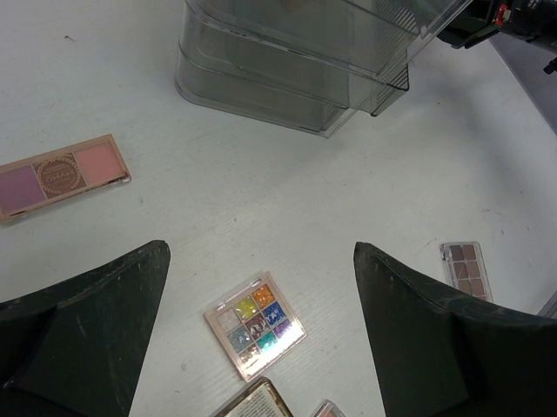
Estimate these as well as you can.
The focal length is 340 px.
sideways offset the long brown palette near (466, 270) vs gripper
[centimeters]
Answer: 24 cm to the right
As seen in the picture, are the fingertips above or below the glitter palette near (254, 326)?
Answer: Above
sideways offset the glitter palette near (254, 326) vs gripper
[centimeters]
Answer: 1 cm to the left
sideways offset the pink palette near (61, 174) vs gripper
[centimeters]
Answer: 18 cm to the left
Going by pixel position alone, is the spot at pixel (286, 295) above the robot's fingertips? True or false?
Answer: False
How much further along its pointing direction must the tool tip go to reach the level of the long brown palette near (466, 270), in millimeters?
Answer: 124 mm
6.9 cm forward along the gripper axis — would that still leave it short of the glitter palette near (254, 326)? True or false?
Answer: False
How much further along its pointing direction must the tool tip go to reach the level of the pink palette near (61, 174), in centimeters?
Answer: 13 cm
